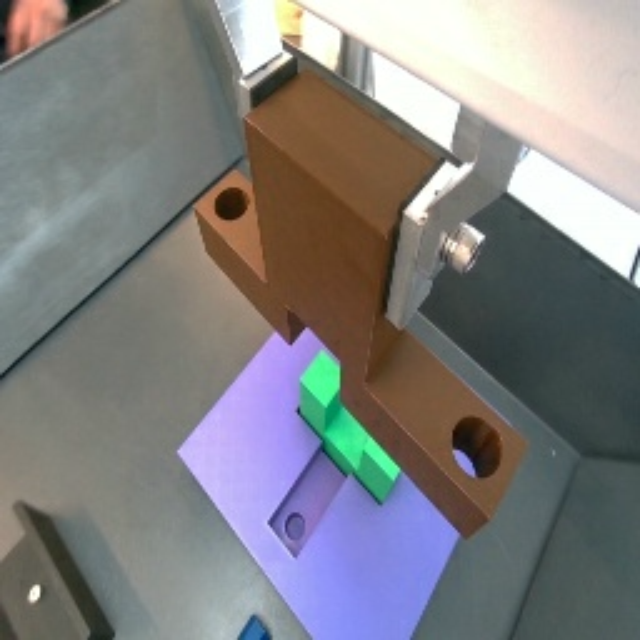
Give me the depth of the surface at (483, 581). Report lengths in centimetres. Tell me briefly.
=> The camera depth at the surface at (483, 581) is 37.3 centimeters.
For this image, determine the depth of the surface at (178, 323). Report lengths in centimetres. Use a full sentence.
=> The z-distance from the camera to the surface at (178, 323) is 48.3 centimeters.
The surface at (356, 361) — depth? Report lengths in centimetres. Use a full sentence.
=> Relative to the camera, the surface at (356, 361) sits at a depth of 16.0 centimeters.
